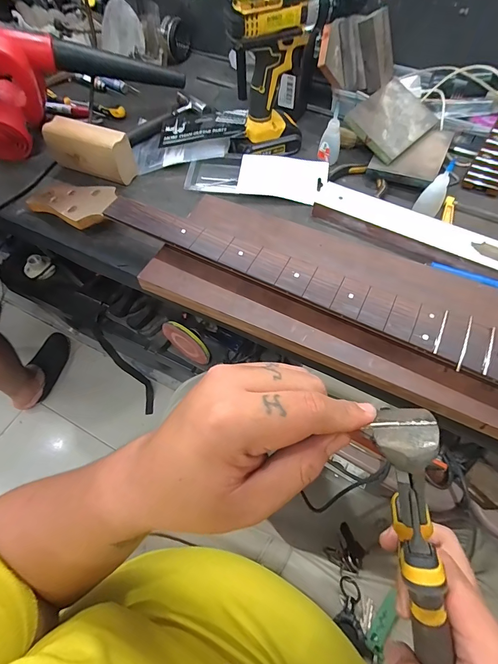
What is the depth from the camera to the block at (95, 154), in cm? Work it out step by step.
Edges: (41, 133), (135, 162)
True span across the view ≈ 15.1 cm
Apparent span = √((135 - 41)² + (162 - 133)²) = 98 px
Focal length ≈ 330 px
Depth = focal length · true span / apparent span = 330 · 15.1 / 98 = 50.8 cm
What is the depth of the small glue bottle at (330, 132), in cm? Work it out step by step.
Edges: (337, 102), (325, 161)
True span across the view ≈ 9.4 cm
Apparent span = √((337 - 325)² + (161 - 102)²) = 60 px
Depth = focal length · true span / apparent span = 330 · 9.4 / 60 = 51.7 cm
